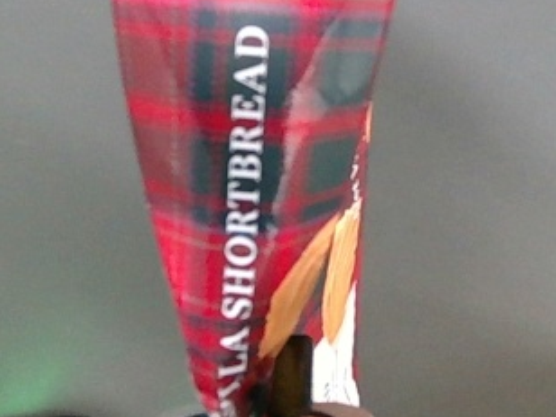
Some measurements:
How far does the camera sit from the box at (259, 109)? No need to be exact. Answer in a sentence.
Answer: The box at (259, 109) lies at roughly 9 centimetres from the camera.
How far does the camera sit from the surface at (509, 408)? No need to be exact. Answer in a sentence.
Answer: The surface at (509, 408) lies at roughly 69 centimetres from the camera.
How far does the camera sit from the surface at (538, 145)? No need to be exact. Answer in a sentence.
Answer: The surface at (538, 145) lies at roughly 55 centimetres from the camera.
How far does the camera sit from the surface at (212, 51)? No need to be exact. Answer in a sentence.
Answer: The surface at (212, 51) lies at roughly 8 centimetres from the camera.
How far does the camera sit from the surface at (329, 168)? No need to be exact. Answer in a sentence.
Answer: The surface at (329, 168) lies at roughly 10 centimetres from the camera.
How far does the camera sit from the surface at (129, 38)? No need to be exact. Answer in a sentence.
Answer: The surface at (129, 38) lies at roughly 9 centimetres from the camera.
